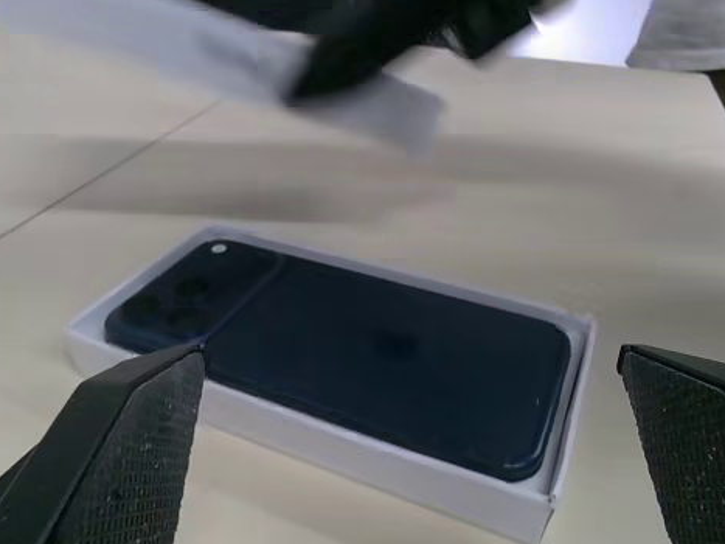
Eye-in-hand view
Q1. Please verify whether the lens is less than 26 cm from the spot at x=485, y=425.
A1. Yep

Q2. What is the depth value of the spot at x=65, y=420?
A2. 6.9 cm

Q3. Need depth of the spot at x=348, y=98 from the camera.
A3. 24.4 cm

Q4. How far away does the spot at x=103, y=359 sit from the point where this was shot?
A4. 21.1 cm

